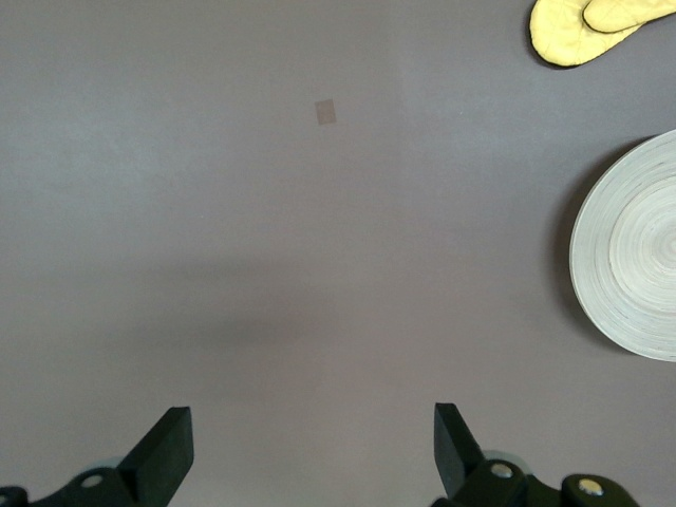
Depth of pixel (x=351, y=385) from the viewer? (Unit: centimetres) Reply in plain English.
About 59.9 cm.
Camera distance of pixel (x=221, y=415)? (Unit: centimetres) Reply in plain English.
I'd say 62.2 cm.
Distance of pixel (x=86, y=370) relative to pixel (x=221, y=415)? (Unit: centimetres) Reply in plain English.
That's roughly 22.0 cm.
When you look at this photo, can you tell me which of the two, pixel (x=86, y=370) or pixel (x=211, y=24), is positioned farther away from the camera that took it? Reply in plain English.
Pixel (x=86, y=370), I'd say.
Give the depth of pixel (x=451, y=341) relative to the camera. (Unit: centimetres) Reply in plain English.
Its depth is about 57.9 cm.
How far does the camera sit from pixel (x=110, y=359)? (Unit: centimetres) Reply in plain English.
That's 61.7 cm.
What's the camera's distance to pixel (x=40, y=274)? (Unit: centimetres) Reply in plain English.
Around 59.9 cm.
